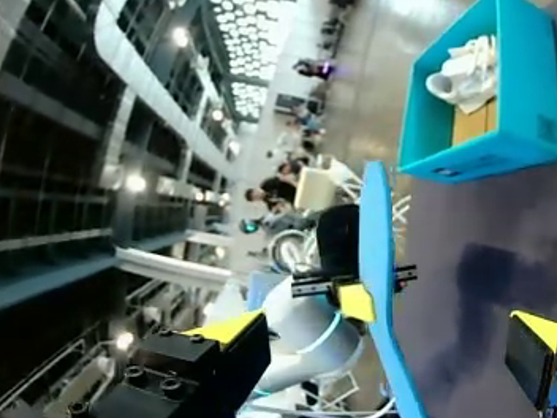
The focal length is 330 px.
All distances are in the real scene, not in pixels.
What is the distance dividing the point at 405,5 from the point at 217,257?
629.1cm

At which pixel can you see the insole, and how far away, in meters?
(382,266), 0.231 meters

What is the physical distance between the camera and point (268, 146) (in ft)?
24.621

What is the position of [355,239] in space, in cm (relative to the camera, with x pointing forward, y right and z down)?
(35.4, 8.3, 3.4)

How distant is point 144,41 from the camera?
5690mm

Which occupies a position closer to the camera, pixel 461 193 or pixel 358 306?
pixel 358 306

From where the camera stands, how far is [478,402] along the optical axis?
18.44 inches

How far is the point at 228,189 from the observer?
796.9 centimetres

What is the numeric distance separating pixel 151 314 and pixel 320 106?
6.135m

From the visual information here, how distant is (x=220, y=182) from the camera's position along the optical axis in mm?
8060

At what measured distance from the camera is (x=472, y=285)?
1.870 feet

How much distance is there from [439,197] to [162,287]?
24.378 feet

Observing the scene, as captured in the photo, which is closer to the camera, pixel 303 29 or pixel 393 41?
pixel 393 41

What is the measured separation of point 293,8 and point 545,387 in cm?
798.8

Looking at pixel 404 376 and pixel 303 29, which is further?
pixel 303 29

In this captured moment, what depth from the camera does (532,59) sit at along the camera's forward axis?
1.221ft

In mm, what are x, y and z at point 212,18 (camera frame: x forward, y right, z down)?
(7044, -1910, -4418)

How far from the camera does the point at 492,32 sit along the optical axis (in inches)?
19.16
